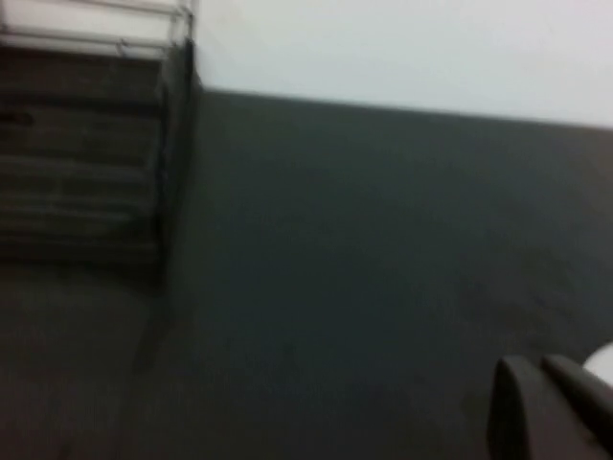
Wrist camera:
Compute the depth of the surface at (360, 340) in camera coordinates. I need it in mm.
The camera sees the surface at (360, 340) at a depth of 385 millimeters.
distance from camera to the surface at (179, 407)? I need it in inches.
Relative to the camera, the surface at (179, 407) sits at a depth of 12.9 inches.
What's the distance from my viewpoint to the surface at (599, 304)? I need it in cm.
Looking through the camera, the surface at (599, 304) is about 45.5 centimeters away.
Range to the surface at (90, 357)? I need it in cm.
From the lens, the surface at (90, 357) is about 34.2 centimeters away.
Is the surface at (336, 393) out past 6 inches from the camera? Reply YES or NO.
YES
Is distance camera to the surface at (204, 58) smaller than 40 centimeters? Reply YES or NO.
NO
